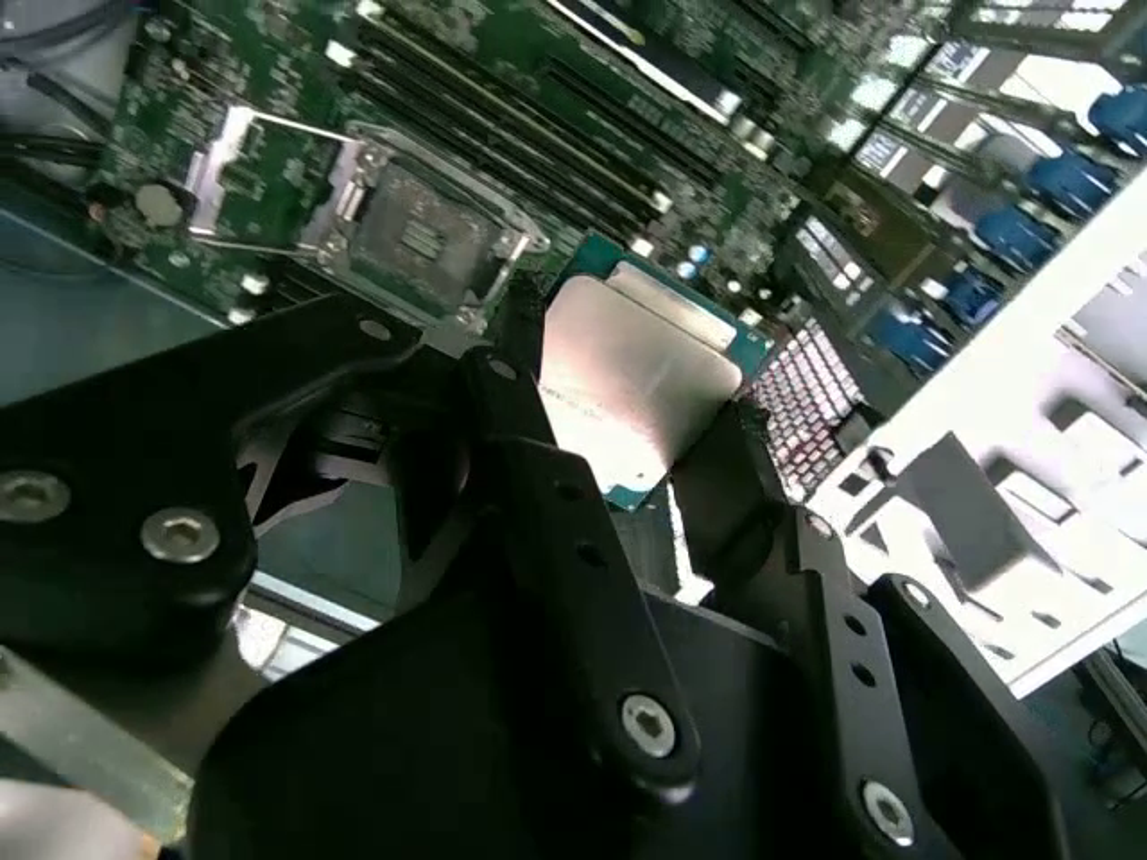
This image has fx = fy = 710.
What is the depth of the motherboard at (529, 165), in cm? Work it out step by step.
Physical span ≈ 32.6 cm
Opposite edges: (101, 165), (812, 165)
Span in pixels = 812 − 101 = 711 px
Depth = focal length × physical span ÷ span in pixels = 710 × 32.6 ÷ 711 = 32.6 cm
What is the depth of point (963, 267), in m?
0.227
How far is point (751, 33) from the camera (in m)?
0.289
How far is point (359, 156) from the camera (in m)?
0.313
